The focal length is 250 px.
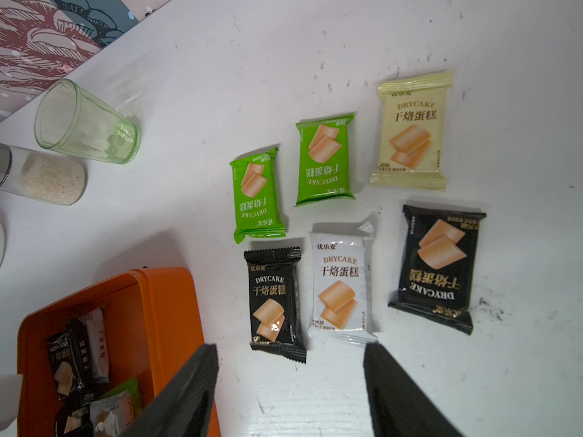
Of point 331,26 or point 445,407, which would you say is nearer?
point 445,407

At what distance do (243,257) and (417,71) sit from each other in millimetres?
223

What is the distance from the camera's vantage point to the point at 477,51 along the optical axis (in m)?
0.200

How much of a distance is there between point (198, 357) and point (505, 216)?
21.4 centimetres

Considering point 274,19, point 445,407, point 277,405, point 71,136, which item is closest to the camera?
point 445,407

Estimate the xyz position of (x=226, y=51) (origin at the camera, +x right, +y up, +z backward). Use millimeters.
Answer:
(-78, 186, -289)

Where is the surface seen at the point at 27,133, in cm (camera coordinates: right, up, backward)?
(-45.5, 13.7, -41.1)

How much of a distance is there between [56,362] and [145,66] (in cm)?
35.3

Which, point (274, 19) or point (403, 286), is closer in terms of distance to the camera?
point (403, 286)

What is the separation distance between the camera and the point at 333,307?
196mm

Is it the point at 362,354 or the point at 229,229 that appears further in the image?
the point at 229,229

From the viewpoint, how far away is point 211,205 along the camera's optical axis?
0.874ft

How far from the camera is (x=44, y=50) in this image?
39.2 centimetres

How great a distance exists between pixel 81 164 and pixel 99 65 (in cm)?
14.8

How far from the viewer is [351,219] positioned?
0.215m

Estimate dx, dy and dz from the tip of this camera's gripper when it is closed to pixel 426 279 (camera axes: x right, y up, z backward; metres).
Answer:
(0.097, 0.009, -0.082)

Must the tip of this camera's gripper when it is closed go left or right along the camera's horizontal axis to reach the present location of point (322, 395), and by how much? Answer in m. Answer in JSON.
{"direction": "right", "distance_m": 0.026}

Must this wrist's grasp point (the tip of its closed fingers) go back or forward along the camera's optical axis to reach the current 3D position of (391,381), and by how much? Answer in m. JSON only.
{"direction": "back", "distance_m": 0.022}

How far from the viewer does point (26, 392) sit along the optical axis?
0.245 m

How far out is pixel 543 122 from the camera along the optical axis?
0.179m

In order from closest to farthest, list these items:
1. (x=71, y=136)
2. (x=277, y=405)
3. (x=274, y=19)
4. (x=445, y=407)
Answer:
(x=445, y=407) → (x=277, y=405) → (x=71, y=136) → (x=274, y=19)

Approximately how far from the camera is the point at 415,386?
0.236ft

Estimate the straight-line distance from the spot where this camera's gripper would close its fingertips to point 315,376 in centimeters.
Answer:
13.6

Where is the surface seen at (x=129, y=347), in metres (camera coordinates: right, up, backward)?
(-0.183, -0.135, -0.274)

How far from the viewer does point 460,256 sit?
173 mm

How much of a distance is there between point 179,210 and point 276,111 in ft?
0.492

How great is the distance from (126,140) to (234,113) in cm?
14.3
